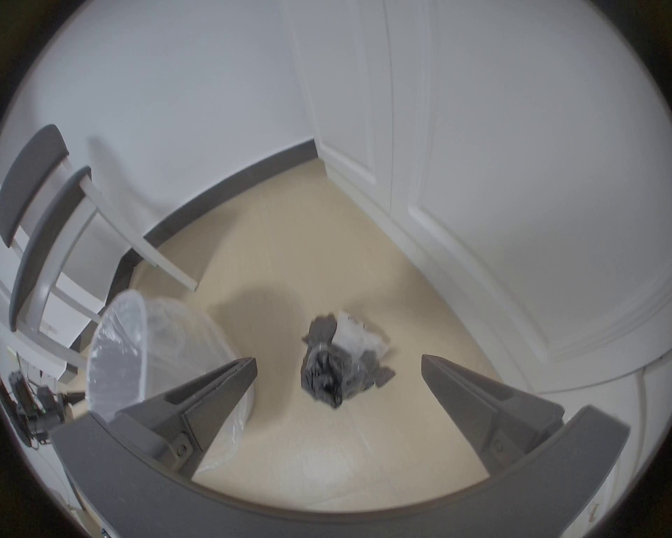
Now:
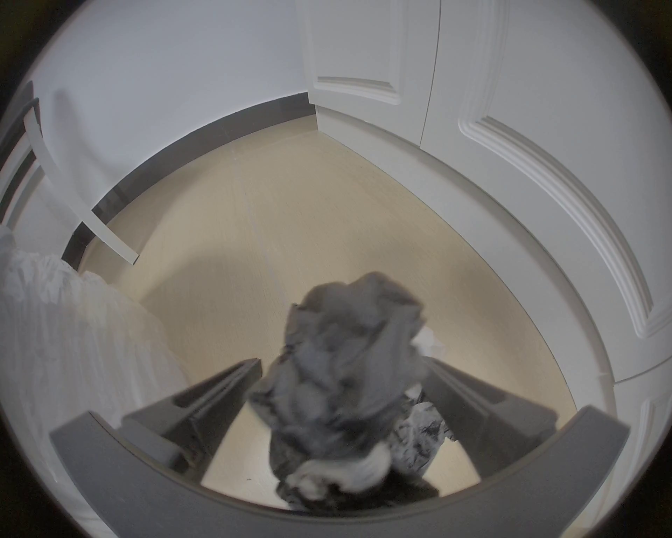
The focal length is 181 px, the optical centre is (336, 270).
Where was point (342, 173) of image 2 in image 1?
[343, 224]
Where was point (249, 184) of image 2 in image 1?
[278, 232]
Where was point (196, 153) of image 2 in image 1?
[230, 195]
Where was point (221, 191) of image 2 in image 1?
[258, 236]
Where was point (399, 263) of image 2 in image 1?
[374, 295]
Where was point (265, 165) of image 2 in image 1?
[288, 214]
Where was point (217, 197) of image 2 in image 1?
[255, 242]
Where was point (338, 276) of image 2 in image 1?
[336, 303]
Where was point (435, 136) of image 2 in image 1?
[397, 211]
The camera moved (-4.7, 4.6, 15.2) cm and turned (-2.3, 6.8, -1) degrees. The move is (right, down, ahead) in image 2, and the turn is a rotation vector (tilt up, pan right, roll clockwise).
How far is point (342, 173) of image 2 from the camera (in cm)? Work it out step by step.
Same point in image 1: (343, 224)
Lens distortion: too large to triangulate
Depth ≈ 33.1 cm
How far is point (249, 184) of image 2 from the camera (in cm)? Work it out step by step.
Same point in image 1: (278, 232)
Lens distortion: too large to triangulate
Depth ≈ 33.8 cm
